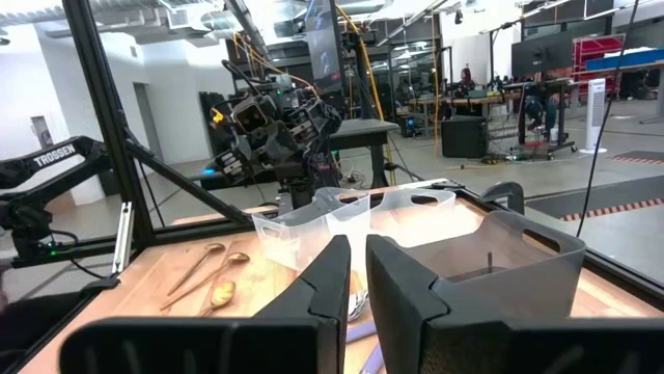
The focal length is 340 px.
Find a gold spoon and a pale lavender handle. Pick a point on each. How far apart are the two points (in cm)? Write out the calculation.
Gold spoon: at (224, 291), depth ≈ 47.7 cm
Pale lavender handle: at (363, 330), depth ≈ 38.5 cm
Gap across the image ≈ 18.9 cm
Depth gap = 47.7 − 38.5 = 9.2 cm
Straight-line distance = √(gap across the image² + depth gap²) = √(18.9² + 9.2²) = 21.0 cm
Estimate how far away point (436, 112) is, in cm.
476.1
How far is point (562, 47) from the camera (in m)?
3.739
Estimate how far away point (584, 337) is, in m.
0.035
